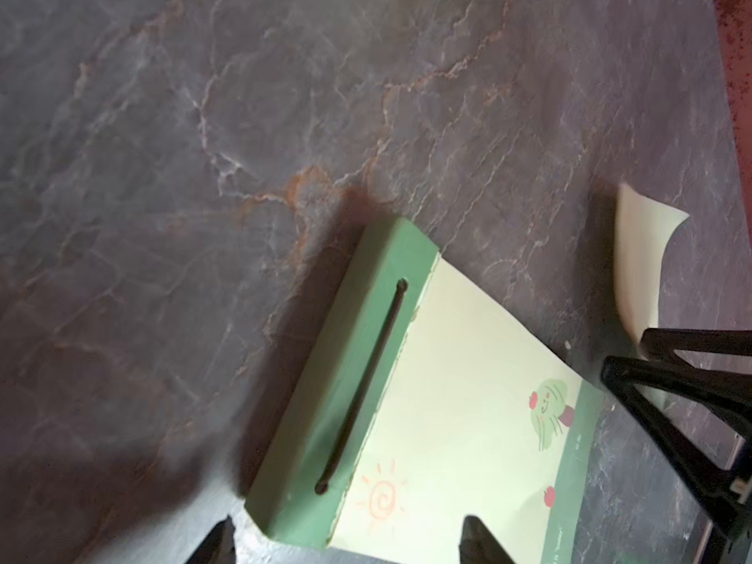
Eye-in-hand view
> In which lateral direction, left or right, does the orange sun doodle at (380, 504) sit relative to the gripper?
Right, judging by the image.
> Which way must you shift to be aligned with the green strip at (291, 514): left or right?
Going by the photo, left.
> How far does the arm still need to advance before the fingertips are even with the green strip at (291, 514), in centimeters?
Estimated 0.9 centimeters.
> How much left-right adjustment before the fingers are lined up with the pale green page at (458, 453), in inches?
1.5 inches right.
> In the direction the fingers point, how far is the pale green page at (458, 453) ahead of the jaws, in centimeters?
4.1 centimeters along the approach axis.
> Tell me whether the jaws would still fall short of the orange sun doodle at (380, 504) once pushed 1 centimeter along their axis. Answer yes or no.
yes
